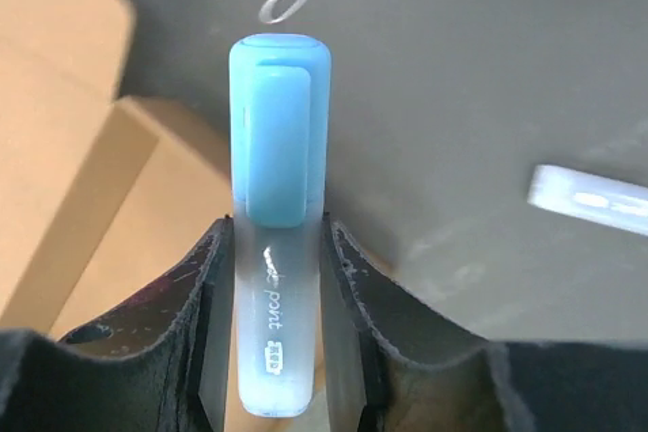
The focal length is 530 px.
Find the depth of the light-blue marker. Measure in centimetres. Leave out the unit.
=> 11.8
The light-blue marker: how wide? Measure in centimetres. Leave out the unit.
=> 2.2
